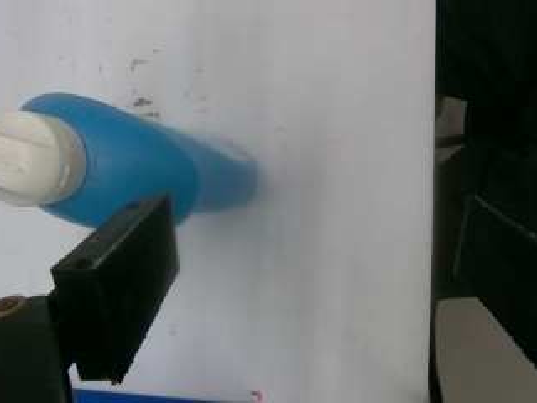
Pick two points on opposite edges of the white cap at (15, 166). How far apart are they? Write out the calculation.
True size ≈ 3.1 cm
Endpoints: (15, 111), (15, 204)
Size in pixels = 204 - 111 = 93 px
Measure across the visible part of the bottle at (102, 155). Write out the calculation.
True size ≈ 4.9 cm
Endpoints: (83, 224), (117, 107)
Size in pixels = √((117 - 83)² + (224 - 107)²) = 122 px
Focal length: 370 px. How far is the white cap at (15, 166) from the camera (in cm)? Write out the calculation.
Depth = focal length · true size / size in pixels = 370 · 3.1 / 93 = 12.3 cm
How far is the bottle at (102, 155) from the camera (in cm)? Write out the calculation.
Depth = focal length · true size / size in pixels = 370 · 4.9 / 122 = 14.9 cm
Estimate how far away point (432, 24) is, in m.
0.276
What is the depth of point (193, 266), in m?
0.319
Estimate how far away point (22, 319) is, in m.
0.061
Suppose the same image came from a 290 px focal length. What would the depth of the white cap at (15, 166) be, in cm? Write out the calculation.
Depth = focal length · true size / size in pixels = 290 · 3.1 / 93 = 9.7 cm
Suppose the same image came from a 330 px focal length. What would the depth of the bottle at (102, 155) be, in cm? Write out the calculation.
Depth = focal length · true size / size in pixels = 330 · 4.9 / 122 = 13.3 cm
